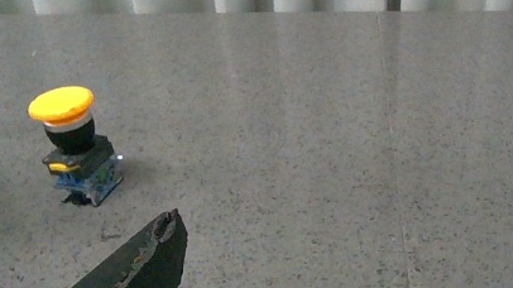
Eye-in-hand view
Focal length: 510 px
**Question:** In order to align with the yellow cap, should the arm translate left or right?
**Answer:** Left

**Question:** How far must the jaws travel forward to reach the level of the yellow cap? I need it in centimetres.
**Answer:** Approximately 20.2 centimetres

